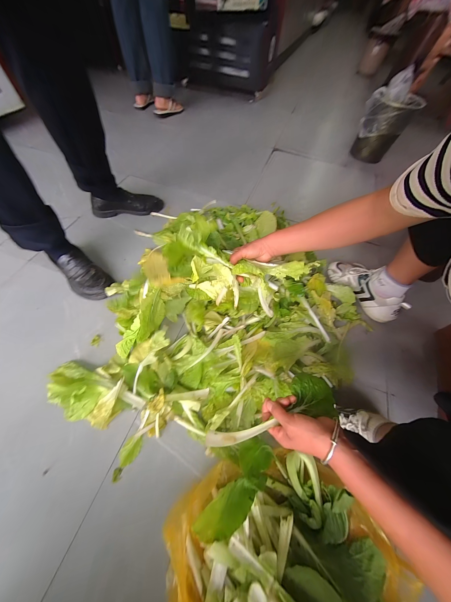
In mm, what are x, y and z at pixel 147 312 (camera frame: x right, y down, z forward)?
(-186, 29, 462)

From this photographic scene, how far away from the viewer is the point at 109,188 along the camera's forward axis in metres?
0.710

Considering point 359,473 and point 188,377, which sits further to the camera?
point 188,377

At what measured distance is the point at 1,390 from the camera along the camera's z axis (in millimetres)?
499

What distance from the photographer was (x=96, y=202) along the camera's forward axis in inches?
29.23

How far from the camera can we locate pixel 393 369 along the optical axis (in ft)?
1.841

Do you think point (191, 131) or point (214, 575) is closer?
point (214, 575)

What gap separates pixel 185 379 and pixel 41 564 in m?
0.409

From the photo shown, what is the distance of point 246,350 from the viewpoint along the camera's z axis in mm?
528

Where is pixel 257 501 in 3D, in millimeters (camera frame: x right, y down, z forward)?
(60, 371, 358)

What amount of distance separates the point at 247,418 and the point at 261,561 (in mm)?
205

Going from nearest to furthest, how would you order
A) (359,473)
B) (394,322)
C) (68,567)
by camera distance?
(359,473)
(68,567)
(394,322)

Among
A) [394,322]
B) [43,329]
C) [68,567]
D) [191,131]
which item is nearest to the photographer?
[68,567]

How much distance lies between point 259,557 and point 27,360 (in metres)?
0.681

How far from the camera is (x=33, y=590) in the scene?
1.143 feet

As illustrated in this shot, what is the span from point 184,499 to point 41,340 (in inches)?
21.77

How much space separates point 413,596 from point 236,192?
1.470 metres

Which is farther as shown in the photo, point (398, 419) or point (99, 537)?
point (398, 419)

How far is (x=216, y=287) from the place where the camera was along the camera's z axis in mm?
482

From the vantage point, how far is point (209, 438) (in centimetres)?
29.5

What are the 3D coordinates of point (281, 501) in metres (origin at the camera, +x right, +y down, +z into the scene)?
(0.113, 0.405, 0.390)

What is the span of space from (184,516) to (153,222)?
883mm

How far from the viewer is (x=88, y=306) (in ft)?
1.948
